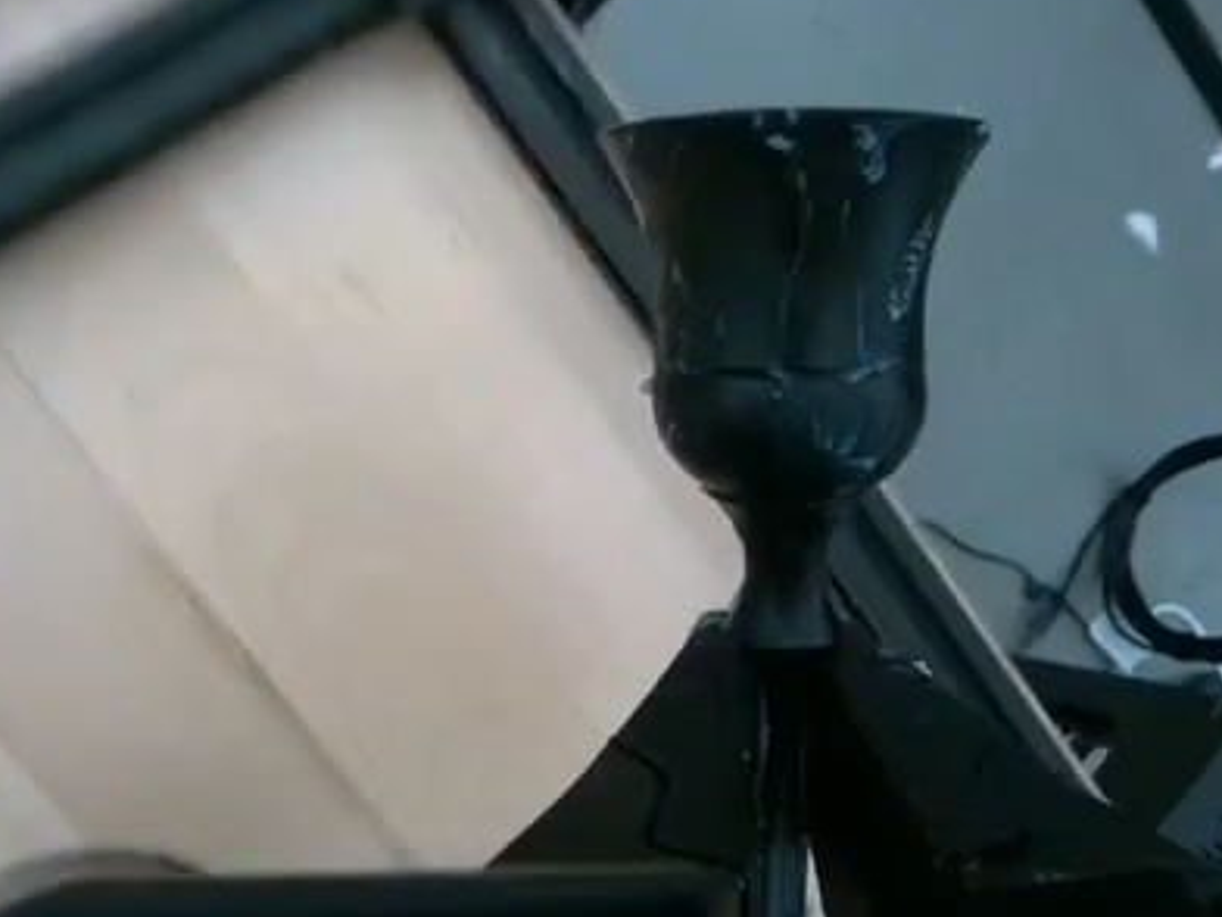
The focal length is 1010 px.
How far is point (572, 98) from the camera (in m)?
0.23
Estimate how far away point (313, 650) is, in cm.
21.7
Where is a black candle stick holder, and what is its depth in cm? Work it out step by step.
Location: (790, 247)
Endpoints: (795, 111), (816, 644)
Size in pixels = √((816 - 795)² + (644 - 111)²) = 533 px
Real size ≈ 4.7 cm
Depth = focal length · real size / size in pixels = 1010 · 4.7 / 533 = 8.9 cm
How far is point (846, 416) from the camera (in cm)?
8.6
